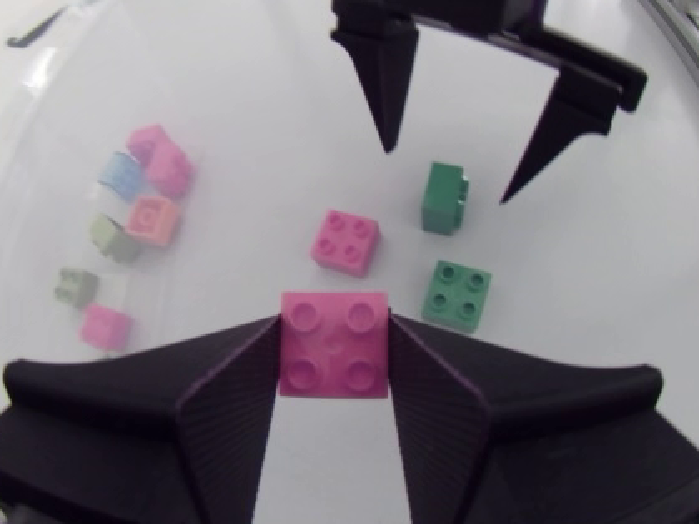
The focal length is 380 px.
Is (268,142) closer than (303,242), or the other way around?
(303,242)

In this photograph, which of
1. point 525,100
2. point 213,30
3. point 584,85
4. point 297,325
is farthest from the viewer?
point 213,30

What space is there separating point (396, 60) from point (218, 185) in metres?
0.168

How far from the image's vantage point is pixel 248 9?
1.224 feet

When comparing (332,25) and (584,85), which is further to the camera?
(332,25)

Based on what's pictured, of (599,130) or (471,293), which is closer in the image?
(599,130)

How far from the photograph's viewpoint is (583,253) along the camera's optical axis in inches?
8.07

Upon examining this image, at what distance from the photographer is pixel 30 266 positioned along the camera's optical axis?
0.296 metres

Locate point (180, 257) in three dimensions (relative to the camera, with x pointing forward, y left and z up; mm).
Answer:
(260, 125, 2)

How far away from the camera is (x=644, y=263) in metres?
0.193

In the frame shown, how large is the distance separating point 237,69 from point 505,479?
385 mm

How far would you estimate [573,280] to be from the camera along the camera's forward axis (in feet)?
0.661

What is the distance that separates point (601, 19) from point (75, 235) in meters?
0.583

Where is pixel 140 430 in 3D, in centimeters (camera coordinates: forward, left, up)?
(4.2, 2.7, -2.3)

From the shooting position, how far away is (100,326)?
8.85 inches

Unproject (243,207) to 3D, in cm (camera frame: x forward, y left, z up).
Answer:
(26.5, 7.7, 3.9)

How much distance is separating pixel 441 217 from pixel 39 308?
365 mm

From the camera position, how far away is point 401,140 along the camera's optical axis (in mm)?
259

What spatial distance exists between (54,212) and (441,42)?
0.432 metres

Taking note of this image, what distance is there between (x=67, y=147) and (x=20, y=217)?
108 mm

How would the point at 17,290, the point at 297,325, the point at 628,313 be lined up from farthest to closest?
the point at 17,290 > the point at 628,313 > the point at 297,325

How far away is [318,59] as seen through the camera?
30.9 centimetres

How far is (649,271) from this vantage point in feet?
0.623
